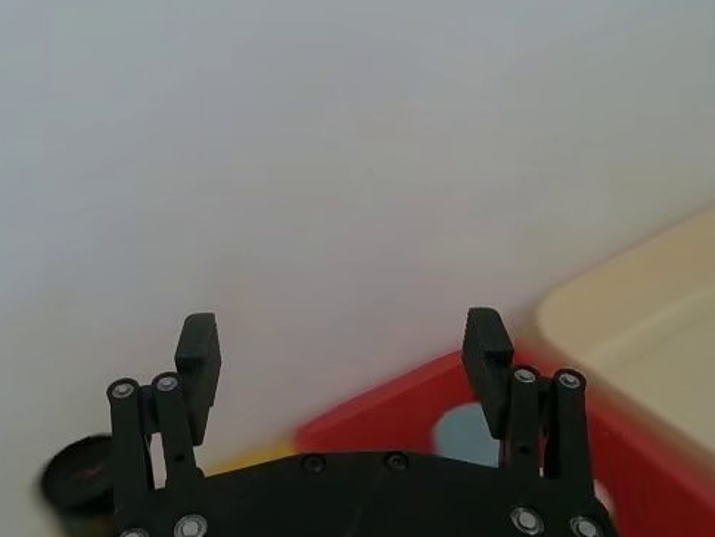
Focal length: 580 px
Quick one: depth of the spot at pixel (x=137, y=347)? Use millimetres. 331 mm
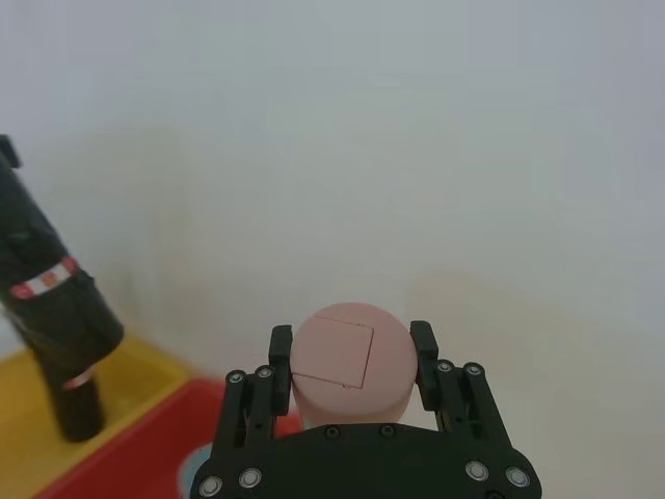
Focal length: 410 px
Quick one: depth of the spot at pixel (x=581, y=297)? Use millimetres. 228 mm
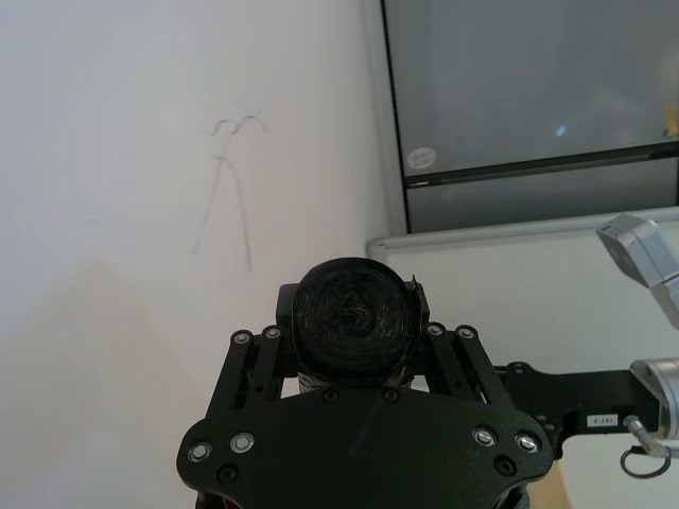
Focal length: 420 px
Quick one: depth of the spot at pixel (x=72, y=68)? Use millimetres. 207 mm
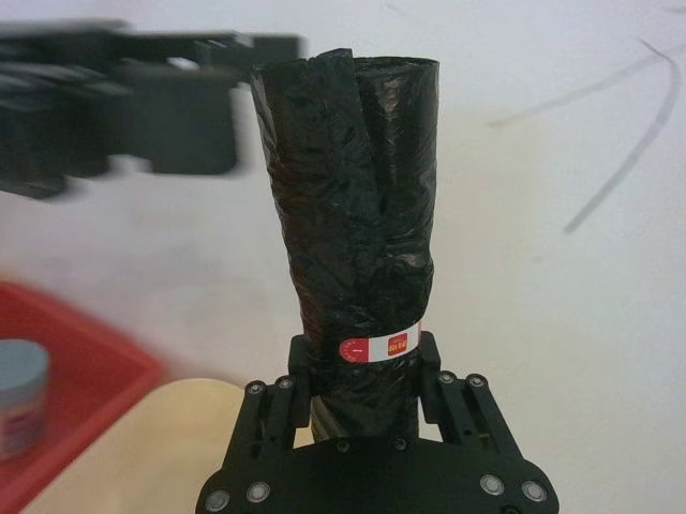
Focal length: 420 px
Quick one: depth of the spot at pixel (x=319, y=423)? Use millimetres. 158 mm
